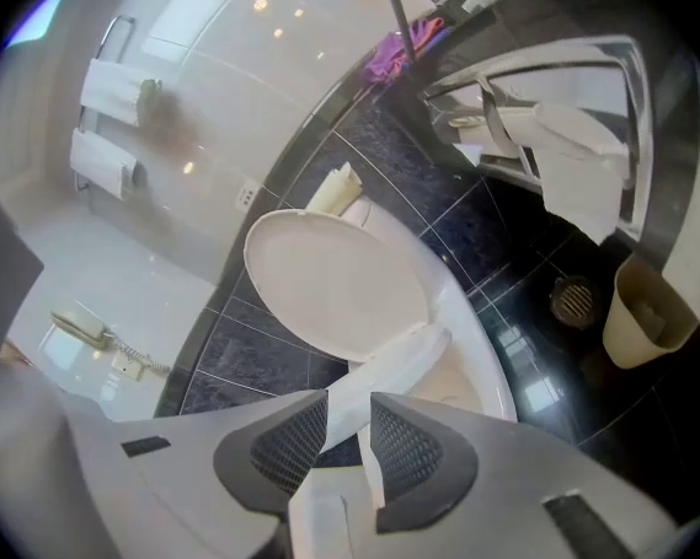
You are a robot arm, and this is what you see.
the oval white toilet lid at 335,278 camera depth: 0.411 m.
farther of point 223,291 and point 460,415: Point 223,291.
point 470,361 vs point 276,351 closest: Point 470,361.
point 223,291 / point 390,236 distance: 0.682 m.
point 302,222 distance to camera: 0.353 m.
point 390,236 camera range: 0.412 m.
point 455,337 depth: 0.363 m.
